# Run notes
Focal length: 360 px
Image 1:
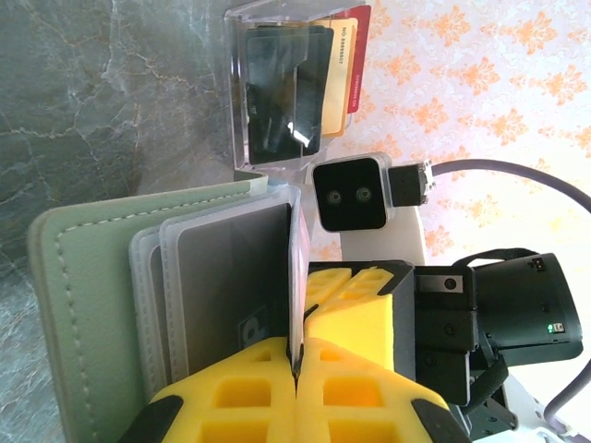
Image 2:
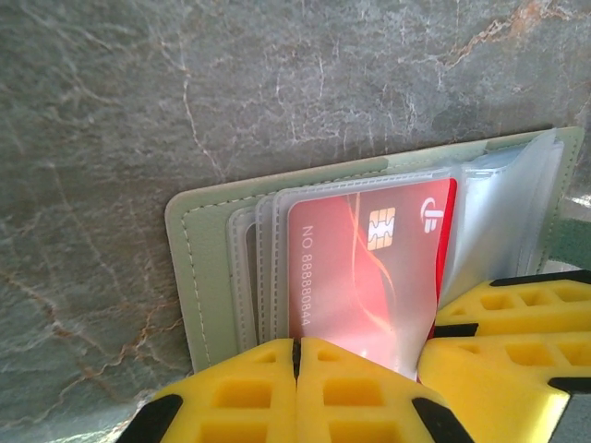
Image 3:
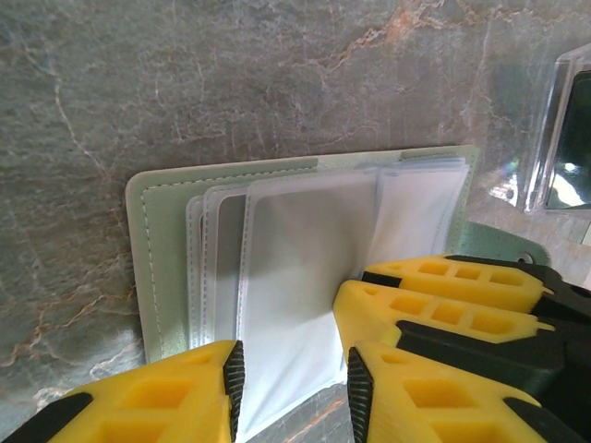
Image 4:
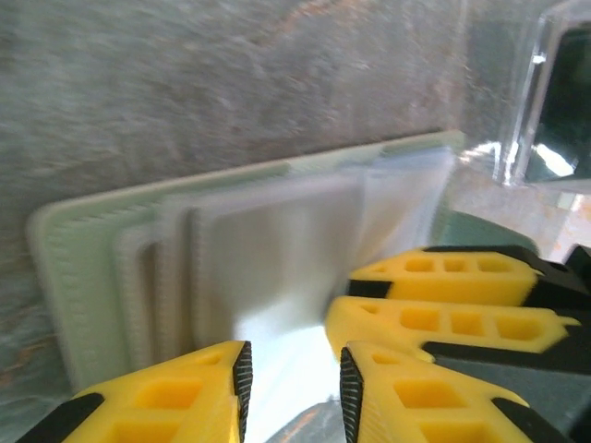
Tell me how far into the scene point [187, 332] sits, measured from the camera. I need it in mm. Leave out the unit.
106

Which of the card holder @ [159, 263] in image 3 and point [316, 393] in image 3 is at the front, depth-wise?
card holder @ [159, 263] in image 3

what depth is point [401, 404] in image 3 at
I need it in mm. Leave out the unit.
61

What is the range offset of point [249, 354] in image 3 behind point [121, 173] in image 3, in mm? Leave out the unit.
44

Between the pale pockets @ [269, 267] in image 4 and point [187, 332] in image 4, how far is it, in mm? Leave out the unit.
31

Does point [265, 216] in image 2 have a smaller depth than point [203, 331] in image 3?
Yes

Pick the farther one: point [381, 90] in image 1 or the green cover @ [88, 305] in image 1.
point [381, 90] in image 1

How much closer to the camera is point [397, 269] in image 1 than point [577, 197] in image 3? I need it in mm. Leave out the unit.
79

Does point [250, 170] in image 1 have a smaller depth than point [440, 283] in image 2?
No

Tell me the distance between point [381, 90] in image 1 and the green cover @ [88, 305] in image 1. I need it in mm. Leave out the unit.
614

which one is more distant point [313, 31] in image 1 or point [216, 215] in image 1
point [313, 31] in image 1

